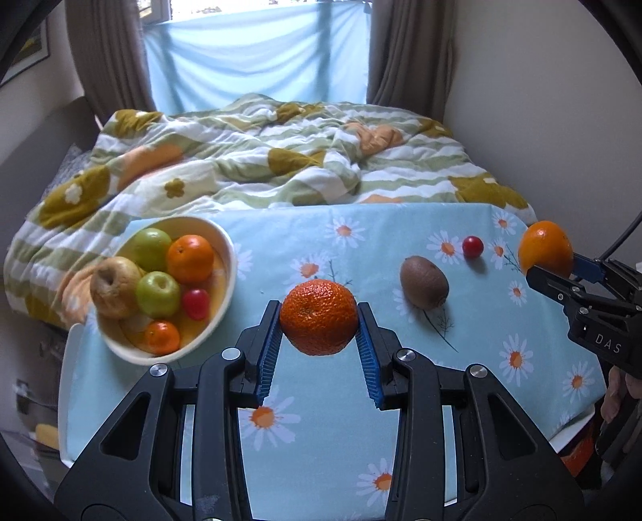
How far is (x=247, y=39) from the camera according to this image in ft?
3.188

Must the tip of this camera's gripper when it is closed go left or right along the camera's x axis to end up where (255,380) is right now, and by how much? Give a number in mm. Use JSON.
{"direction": "left", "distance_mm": 21}

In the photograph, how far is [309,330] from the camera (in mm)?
97

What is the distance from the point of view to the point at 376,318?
25.0cm

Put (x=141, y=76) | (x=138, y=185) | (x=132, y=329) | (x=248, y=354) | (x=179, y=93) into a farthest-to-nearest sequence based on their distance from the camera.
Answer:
(x=179, y=93), (x=141, y=76), (x=138, y=185), (x=132, y=329), (x=248, y=354)

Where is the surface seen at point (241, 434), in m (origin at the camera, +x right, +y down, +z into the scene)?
(-0.071, 0.174, 0.169)

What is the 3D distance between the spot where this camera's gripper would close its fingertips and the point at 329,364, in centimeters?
11.9

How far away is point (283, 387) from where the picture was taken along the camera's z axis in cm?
20.3

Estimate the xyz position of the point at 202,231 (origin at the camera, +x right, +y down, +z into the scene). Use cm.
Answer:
(-14.8, -1.7, 28.9)

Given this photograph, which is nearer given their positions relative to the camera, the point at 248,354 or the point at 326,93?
the point at 248,354

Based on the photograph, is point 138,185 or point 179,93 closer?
point 138,185

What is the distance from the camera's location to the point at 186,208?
621 mm

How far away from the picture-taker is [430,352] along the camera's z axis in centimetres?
22.2

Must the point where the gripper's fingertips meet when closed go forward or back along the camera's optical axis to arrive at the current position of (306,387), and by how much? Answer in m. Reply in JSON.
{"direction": "forward", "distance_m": 0.073}

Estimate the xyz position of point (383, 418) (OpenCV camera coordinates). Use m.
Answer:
(0.059, 0.161, 0.182)

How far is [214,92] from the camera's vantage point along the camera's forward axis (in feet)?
3.859

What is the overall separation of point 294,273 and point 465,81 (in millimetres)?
1273

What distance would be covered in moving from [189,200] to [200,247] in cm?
48.5

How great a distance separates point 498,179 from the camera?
826 millimetres

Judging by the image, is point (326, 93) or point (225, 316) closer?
point (225, 316)

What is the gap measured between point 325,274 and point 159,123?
0.911 m

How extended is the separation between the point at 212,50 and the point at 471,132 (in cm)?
145.2

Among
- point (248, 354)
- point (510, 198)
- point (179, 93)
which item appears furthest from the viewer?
point (179, 93)

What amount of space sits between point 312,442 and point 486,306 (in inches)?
9.95

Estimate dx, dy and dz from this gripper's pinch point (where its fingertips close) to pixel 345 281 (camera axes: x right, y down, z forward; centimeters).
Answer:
(3.0, 0.7, 14.8)

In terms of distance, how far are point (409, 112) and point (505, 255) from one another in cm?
107.3

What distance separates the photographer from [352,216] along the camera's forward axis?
34.6 cm
